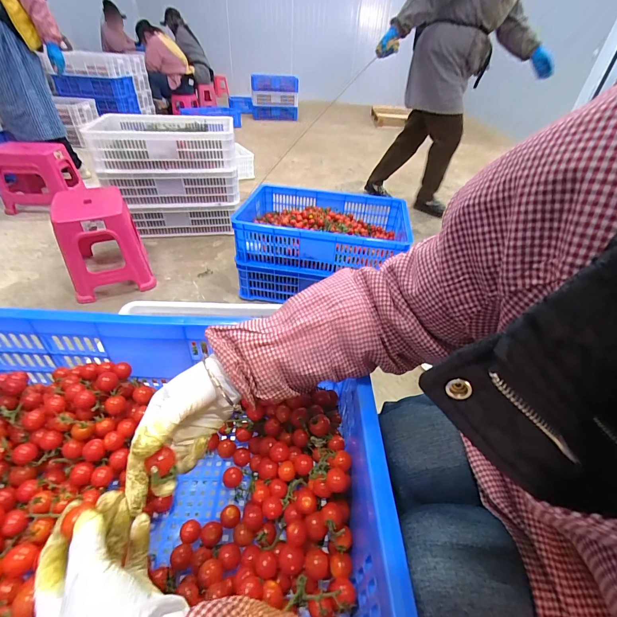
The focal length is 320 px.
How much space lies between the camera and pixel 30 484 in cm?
38.5

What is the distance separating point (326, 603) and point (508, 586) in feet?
0.539

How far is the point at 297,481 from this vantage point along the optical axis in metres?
0.405

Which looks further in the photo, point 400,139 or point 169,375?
point 400,139

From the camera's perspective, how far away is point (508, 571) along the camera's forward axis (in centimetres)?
27.5

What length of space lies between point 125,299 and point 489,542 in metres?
1.363

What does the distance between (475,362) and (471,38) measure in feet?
6.978

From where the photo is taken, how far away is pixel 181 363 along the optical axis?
484 millimetres

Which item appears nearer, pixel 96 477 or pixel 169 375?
pixel 96 477

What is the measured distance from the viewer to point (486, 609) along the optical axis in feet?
0.858

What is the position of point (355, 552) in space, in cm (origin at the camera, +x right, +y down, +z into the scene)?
(5.0, 26.1, 34.0)

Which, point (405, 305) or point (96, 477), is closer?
point (405, 305)

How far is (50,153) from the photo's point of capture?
1699 millimetres

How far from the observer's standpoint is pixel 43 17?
1.648 m

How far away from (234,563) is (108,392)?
0.885ft

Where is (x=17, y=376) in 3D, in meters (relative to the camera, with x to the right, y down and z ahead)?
(-0.439, 0.102, 0.480)

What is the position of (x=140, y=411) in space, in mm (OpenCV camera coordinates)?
(-235, 144, 444)

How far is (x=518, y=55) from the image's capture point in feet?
5.653

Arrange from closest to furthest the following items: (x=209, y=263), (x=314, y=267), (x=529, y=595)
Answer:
(x=529, y=595) → (x=314, y=267) → (x=209, y=263)

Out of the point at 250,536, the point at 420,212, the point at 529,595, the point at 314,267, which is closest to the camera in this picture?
the point at 529,595

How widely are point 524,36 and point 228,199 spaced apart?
1777mm

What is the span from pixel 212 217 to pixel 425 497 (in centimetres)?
160.6

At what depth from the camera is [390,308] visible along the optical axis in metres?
0.332
